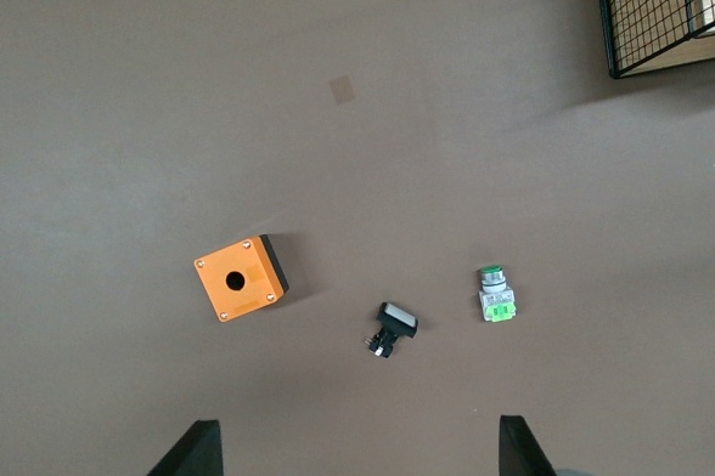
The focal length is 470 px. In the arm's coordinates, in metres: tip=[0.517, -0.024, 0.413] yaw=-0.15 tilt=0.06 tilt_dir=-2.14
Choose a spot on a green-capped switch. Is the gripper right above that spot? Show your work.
Green-capped switch: at (494, 295)
Where the gripper would land: (392, 253)
Error right in the image ≈ 0.121 m
Error up in the image ≈ -0.049 m
Image right, in the arm's axes = (cos(yaw), sin(yaw)) = (cos(-0.15), sin(-0.15)) = (0.989, -0.149)
Image up, in the arm's axes = (-sin(yaw), cos(yaw)) = (0.149, 0.989)
Move = error right × image right + error up × image up = 0.121 × (0.989, -0.149) + (-0.049) × (0.149, 0.989) = (0.112, -0.066) m
Target = tip + move = (0.517, -0.024) + (0.112, -0.066) = (0.629, -0.090) m
Length of the move = √(0.112² + (-0.066)²) = 0.130 m
Lined up (within 0.02 m)? 0.130 ≥ 0.02, so no
